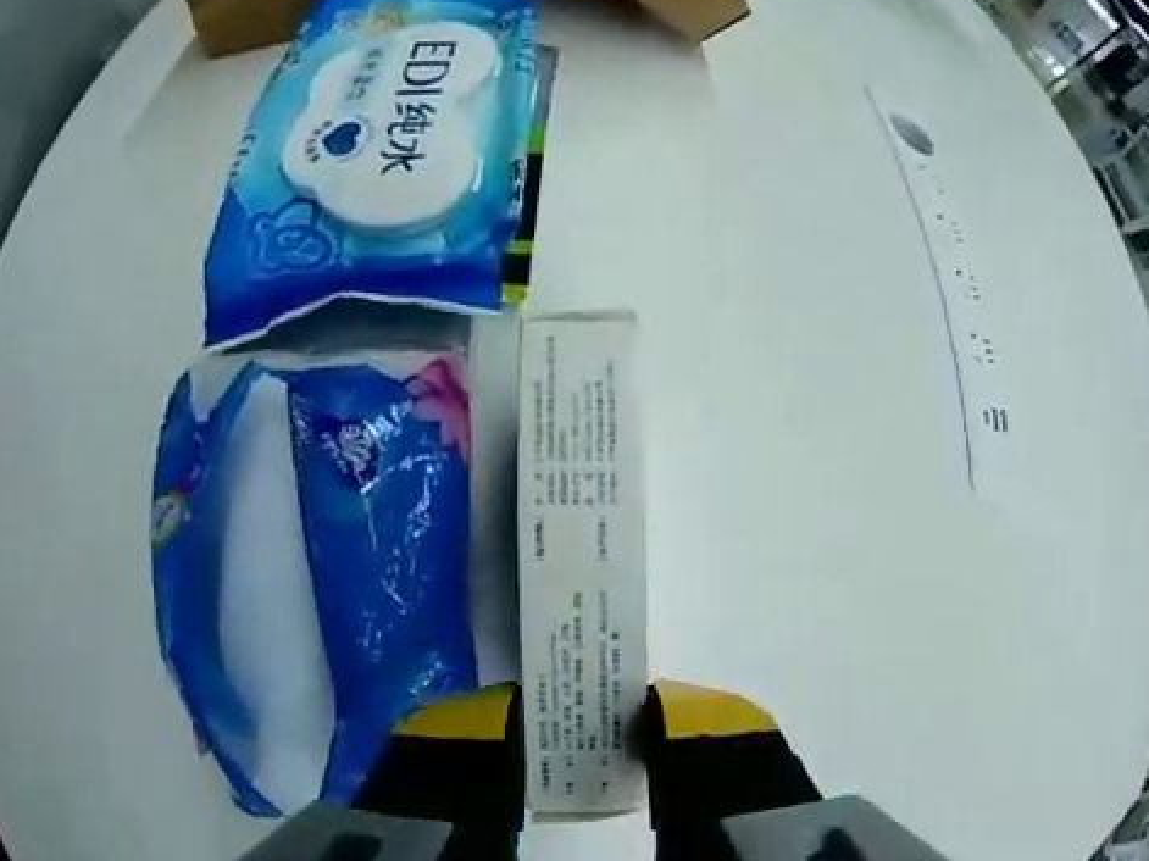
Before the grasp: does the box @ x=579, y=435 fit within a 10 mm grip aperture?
No.
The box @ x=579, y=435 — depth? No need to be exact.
112 mm.
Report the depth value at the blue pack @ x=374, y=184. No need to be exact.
137 mm.
